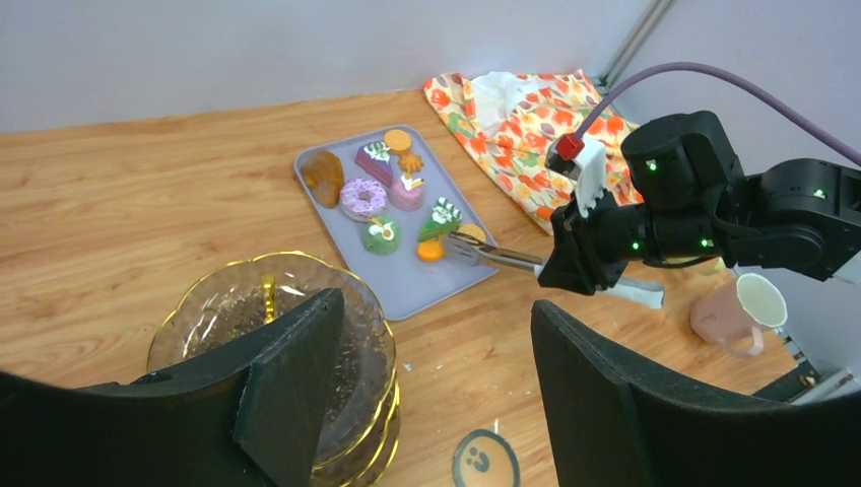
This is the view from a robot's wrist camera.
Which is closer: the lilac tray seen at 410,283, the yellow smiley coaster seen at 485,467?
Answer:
The yellow smiley coaster
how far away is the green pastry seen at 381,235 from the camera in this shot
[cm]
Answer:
60.8 cm
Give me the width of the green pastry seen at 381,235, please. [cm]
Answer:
4.8 cm
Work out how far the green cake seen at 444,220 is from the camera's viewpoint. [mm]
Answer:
646 mm
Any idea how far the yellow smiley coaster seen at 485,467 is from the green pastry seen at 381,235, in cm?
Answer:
32.3 cm
